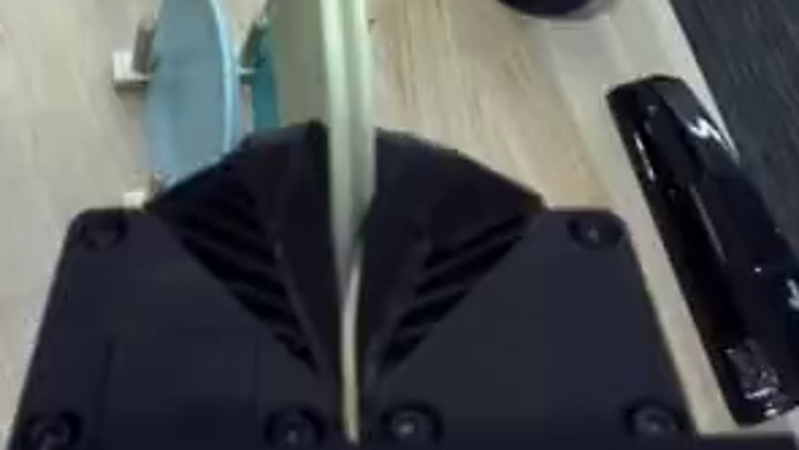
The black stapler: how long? 17.0 cm
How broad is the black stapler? 5.8 cm
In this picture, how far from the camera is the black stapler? 47.2 cm
